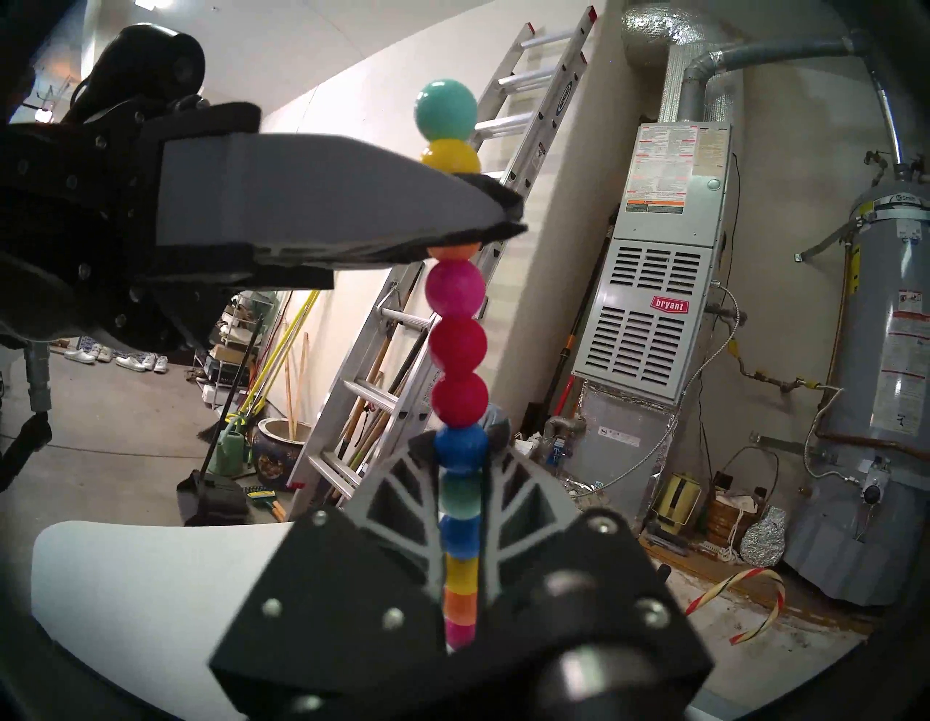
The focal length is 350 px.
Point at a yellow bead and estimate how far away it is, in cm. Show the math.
Pixel: (450, 156)
Opposite edges: (421, 155), (477, 156)
Size in pixels = √((477 - 421)² + (156 - 155)²) = 56 px
Physical size ≈ 1.5 cm
Distance from the camera = focal length · physical size / size in pixels = 350 · 1.5 / 56 = 9.4 cm
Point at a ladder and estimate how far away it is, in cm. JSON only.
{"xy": [405, 411], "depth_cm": 109.2}
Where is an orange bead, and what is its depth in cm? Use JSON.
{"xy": [453, 251], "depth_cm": 9.7}
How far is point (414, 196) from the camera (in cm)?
7.9
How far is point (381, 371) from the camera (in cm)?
177.4
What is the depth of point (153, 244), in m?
0.070
